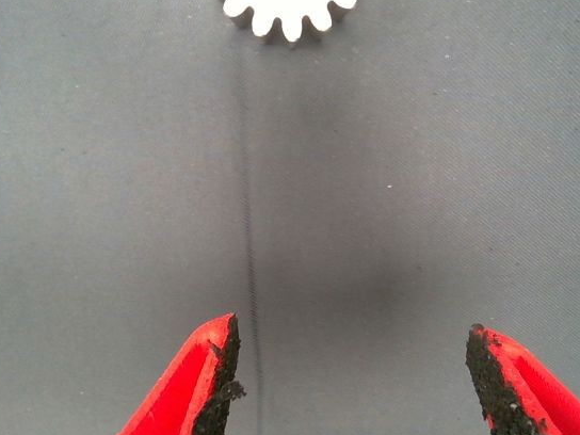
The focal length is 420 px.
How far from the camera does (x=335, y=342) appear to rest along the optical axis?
0.662ft

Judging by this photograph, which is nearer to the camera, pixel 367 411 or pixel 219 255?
pixel 219 255

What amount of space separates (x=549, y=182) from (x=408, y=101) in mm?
74

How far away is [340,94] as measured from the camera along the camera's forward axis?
0.166 metres

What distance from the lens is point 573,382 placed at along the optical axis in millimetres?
211

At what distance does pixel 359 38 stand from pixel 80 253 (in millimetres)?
148

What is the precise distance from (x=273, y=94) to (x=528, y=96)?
0.104 meters

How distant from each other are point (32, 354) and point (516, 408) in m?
0.215

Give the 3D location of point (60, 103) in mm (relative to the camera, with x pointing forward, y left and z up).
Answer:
(168, 89, 44)

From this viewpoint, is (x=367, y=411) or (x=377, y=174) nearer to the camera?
(x=377, y=174)

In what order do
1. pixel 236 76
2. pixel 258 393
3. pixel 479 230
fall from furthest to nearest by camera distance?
pixel 258 393
pixel 479 230
pixel 236 76

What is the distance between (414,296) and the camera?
0.194 metres

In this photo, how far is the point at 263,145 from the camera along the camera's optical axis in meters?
0.172

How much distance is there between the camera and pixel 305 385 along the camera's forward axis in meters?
0.210

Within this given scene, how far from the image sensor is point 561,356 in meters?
0.205

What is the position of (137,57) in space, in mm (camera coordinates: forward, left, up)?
(162, 57, 60)

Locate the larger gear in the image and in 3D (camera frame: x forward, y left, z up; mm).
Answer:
[284,0], at (127, 2, 65)

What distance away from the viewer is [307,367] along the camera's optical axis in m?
0.206
